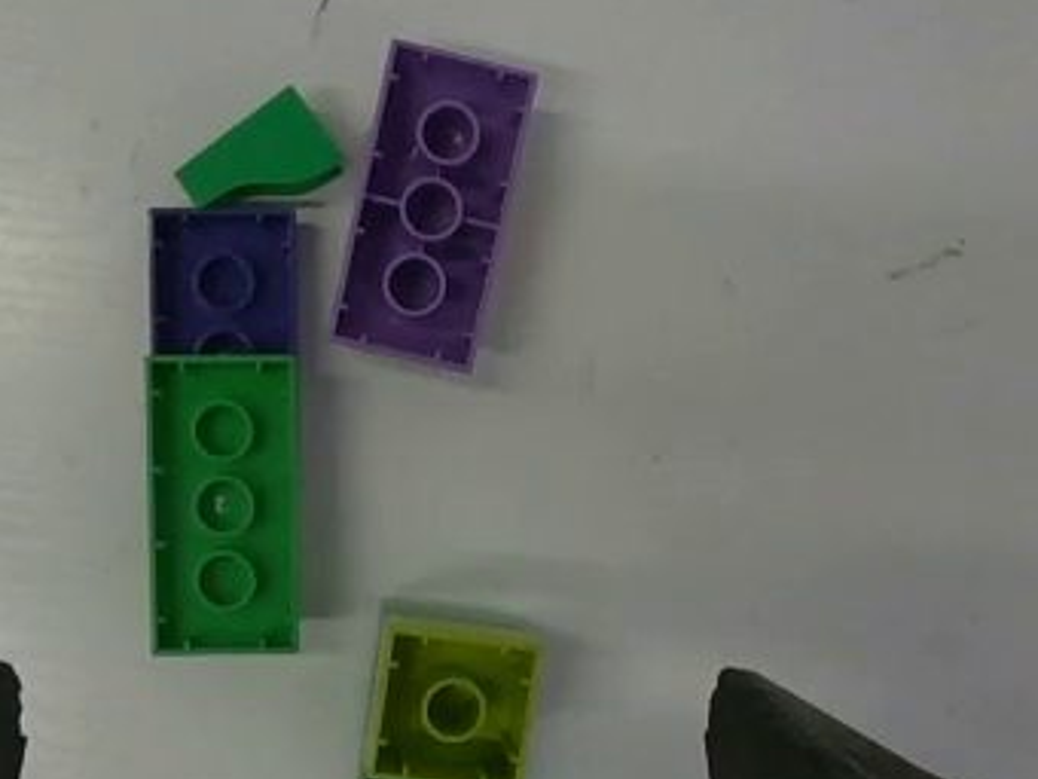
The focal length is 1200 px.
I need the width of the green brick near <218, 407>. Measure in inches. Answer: 1.2
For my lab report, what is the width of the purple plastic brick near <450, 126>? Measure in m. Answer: 0.030
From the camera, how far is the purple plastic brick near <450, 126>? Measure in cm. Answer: 25.3
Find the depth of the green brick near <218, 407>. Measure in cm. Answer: 25.5
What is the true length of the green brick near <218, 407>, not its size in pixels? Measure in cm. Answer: 6.3
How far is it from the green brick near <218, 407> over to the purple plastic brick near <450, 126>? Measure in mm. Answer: 77
